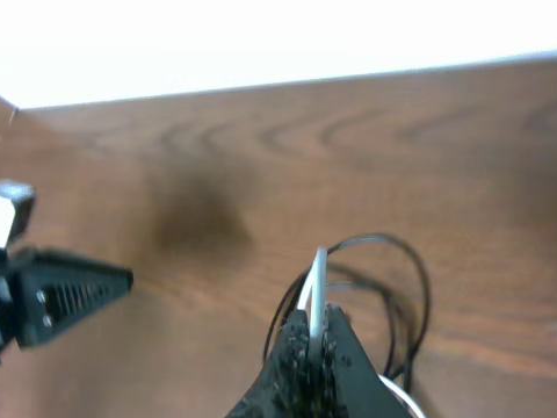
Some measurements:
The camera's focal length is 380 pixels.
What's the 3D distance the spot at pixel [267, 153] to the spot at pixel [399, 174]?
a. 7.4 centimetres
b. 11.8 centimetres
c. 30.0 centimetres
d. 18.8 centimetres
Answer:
d
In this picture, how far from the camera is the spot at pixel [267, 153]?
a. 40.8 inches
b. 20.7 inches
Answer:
b
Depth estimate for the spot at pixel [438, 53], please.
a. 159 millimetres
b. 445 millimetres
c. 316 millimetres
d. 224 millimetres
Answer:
b
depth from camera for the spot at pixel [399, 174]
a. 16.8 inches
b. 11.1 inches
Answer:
a
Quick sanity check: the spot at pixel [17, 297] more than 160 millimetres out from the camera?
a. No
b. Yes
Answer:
b
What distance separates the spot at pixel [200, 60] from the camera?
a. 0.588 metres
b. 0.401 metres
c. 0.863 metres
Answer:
a
